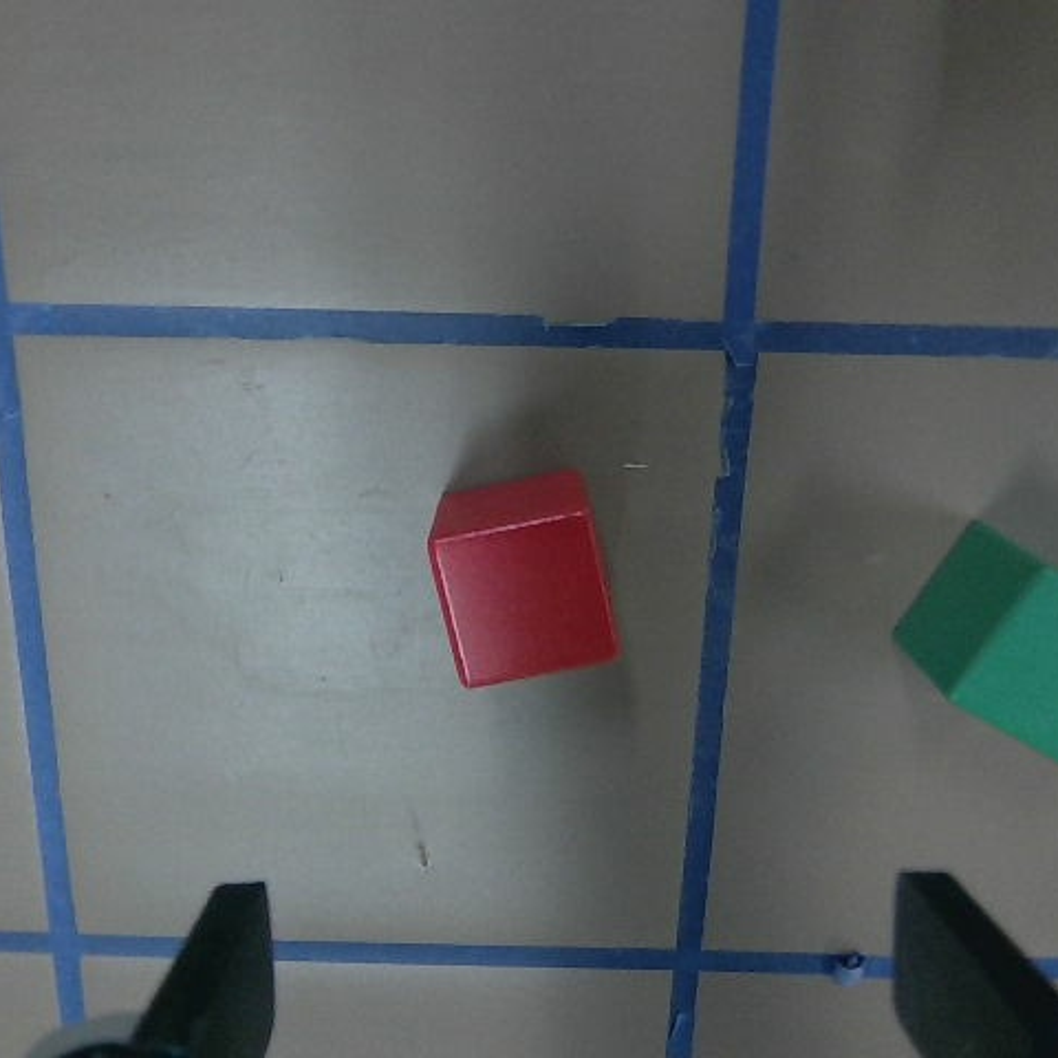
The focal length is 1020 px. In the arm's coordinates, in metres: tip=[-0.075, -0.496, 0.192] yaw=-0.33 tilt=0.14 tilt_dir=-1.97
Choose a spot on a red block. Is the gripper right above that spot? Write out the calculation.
Red block: pixel (516, 556)
Where the gripper would land: (544, 607)
Gap right in the picture ≈ -0.008 m
Gap up in the picture ≈ 0.015 m
Picture right, in the arm's axes = (cos(yaw), sin(yaw)) = (cos(-0.33), sin(-0.33)) = (0.946, -0.324)
Picture up, in the arm's axes = (-sin(yaw), cos(yaw)) = (0.324, 0.946)
Move = gap right × picture right + gap up × picture up = -0.008 × (0.946, -0.324) + 0.015 × (0.324, 0.946) = (-0.003, 0.017) m
New position = tip + move = (-0.075, -0.496) + (-0.003, 0.017) = (-0.078, -0.479) m
Length of the move = √((-0.003)² + 0.017²) = 0.017 m
Lined up (within 0.02 m)? 0.017 < 0.02, so yes
